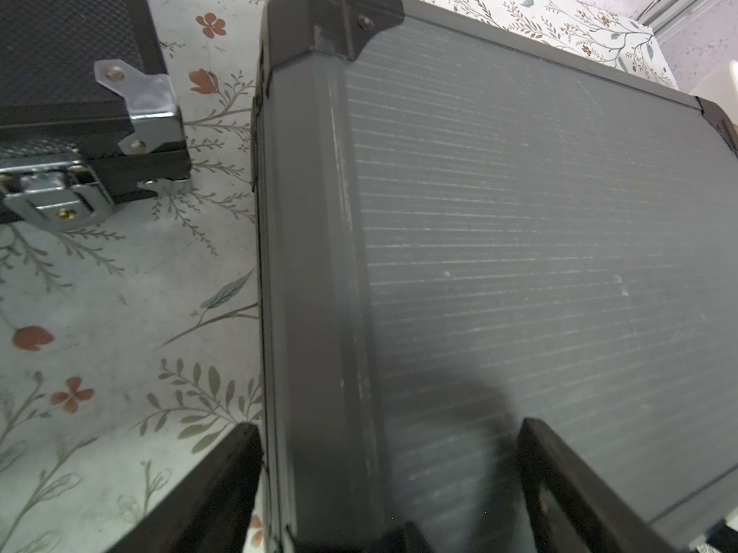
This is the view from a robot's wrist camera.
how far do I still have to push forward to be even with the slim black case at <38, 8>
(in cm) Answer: 7.7 centimetres
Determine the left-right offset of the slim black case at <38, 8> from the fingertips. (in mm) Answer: 123 millimetres left
